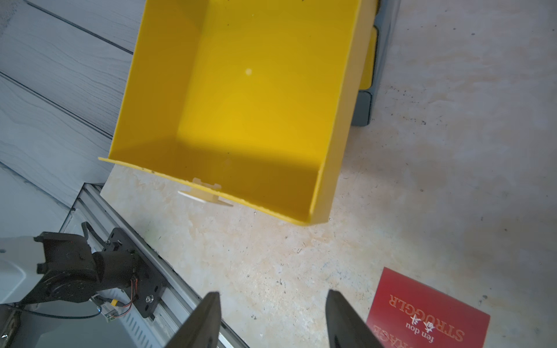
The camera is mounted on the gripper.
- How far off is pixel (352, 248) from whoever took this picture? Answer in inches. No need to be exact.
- 10 inches.
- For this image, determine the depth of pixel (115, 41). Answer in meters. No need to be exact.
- About 0.48 meters from the camera.
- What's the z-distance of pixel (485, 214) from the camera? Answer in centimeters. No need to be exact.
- It's roughly 21 centimeters from the lens.
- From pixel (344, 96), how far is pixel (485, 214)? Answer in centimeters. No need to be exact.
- Around 23 centimeters, point to point.
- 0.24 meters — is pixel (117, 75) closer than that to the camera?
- No.
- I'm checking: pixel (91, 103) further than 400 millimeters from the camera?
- Yes.
